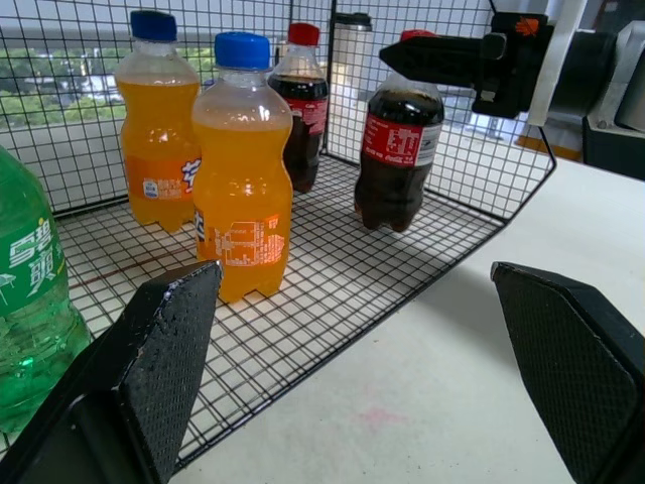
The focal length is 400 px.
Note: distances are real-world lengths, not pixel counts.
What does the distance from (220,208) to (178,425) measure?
0.17m

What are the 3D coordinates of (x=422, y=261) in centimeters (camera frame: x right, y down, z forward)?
(8.6, 1.5, 33.6)

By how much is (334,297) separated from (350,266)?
0.04m

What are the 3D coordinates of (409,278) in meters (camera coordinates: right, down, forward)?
(0.069, 0.028, 0.312)

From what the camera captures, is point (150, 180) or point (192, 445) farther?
point (150, 180)

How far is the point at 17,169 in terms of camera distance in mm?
152

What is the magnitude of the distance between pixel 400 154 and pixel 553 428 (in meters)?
0.26

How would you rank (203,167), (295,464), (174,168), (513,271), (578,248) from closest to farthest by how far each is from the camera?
(513,271)
(295,464)
(203,167)
(174,168)
(578,248)

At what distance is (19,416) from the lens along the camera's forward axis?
0.17m

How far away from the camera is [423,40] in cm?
25.9

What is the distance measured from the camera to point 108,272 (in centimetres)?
27.9

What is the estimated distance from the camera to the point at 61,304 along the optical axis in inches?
6.83

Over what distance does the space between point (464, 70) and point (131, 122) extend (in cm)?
23.3

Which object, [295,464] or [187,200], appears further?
[187,200]

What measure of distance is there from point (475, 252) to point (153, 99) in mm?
290

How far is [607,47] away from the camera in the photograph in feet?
0.70

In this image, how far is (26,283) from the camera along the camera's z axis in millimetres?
151

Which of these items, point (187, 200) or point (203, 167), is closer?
point (203, 167)

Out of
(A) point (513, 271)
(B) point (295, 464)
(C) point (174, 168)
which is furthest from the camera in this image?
(C) point (174, 168)

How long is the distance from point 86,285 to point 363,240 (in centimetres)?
21.8

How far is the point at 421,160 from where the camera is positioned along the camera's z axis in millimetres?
316

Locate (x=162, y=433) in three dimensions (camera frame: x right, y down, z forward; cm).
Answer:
(-2.7, 3.2, 6.7)

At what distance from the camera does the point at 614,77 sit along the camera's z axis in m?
0.21
